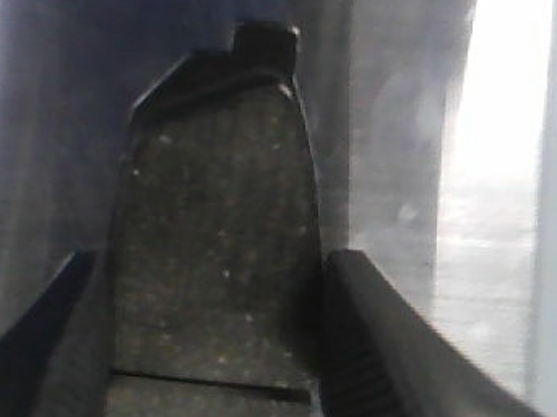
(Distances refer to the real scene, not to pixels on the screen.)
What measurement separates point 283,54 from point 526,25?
93mm

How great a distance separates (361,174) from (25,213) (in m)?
0.102

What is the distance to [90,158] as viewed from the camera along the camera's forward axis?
240 mm

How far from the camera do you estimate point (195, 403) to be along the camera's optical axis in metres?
0.121

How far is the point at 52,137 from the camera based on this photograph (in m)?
0.239

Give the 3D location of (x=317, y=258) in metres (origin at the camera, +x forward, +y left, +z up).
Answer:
(0.122, -0.006, -0.007)

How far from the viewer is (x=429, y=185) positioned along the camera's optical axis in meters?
0.247

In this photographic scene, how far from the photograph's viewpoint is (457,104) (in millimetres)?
246

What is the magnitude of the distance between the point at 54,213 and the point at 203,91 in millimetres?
124

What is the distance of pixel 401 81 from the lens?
0.804 feet

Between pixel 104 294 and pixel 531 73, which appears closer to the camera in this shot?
pixel 104 294

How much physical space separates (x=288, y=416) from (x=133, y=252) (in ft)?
0.108

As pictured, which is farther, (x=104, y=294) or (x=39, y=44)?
(x=39, y=44)

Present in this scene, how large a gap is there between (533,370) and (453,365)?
0.597ft

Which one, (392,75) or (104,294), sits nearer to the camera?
(104,294)

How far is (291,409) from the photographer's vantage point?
0.122m

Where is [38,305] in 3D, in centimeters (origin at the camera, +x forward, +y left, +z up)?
(10.1, 3.0, -1.2)

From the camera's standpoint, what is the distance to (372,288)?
0.353ft

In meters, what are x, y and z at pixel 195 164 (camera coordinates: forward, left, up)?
(0.122, 0.013, 0.007)

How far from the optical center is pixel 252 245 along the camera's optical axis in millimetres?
121
